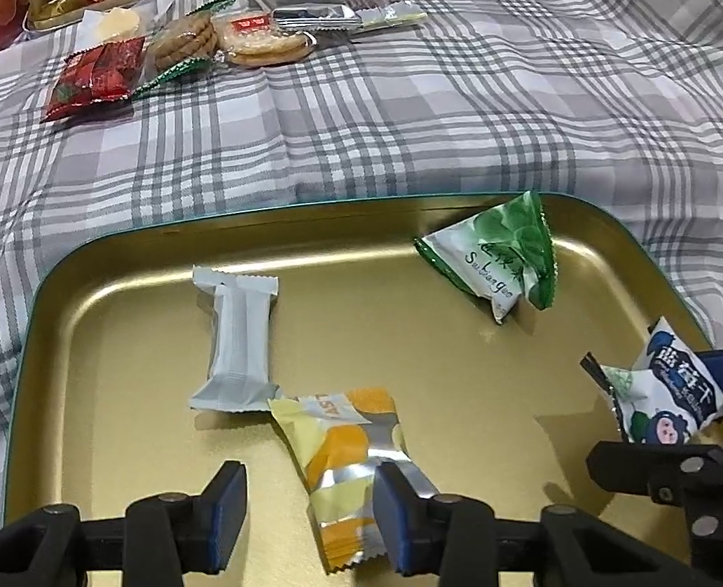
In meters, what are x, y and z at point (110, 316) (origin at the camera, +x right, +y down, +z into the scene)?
(-0.123, 0.009, 0.235)

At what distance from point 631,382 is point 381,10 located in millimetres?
306

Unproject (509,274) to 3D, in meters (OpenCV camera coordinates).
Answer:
(0.072, -0.010, 0.248)

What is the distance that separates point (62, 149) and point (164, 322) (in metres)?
0.143

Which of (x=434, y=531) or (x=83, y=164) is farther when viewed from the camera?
(x=83, y=164)

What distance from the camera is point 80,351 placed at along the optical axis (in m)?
0.221

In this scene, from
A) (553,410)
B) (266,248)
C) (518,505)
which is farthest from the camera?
(266,248)

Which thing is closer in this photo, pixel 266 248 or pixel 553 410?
pixel 553 410

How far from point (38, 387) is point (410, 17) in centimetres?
33.8

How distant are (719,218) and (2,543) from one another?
403 millimetres

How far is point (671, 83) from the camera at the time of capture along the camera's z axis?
33.4 cm

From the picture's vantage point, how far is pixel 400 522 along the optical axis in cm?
10.1

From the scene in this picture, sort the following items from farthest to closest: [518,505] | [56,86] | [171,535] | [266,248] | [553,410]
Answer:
[56,86], [266,248], [553,410], [518,505], [171,535]

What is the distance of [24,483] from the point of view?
16.0 centimetres

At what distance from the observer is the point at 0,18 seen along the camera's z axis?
369mm

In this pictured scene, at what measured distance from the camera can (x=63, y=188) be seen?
25.1 centimetres

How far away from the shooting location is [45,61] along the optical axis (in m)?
0.349

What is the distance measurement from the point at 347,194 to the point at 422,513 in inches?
7.31

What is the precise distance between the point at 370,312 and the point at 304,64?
18.3 centimetres

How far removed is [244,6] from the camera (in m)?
0.381

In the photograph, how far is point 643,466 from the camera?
5.57 inches

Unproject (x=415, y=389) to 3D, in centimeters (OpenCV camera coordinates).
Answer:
(2.5, 4.3, 23.2)

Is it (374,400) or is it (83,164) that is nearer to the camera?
(374,400)
